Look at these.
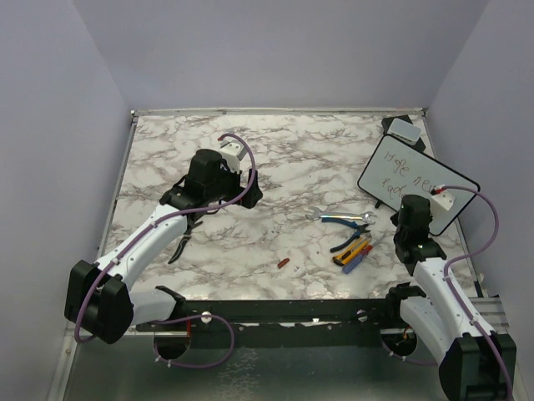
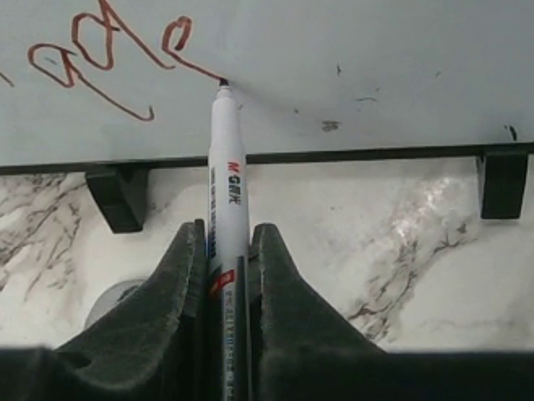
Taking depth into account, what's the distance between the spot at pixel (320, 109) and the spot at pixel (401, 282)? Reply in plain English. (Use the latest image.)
Estimated: 7.3 cm.
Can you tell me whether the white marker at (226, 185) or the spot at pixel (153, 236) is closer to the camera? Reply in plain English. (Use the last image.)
That would be the white marker at (226, 185).
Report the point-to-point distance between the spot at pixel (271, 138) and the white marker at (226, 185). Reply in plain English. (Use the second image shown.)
That's roughly 6.7 cm.
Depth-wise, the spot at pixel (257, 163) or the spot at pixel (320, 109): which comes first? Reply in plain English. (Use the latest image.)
the spot at pixel (320, 109)
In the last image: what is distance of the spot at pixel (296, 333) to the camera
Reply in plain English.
About 8.7 cm from the camera.
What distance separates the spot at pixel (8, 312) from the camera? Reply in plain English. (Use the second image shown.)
About 27.5 cm from the camera.
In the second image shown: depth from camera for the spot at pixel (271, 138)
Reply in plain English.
It's about 22.2 cm away.
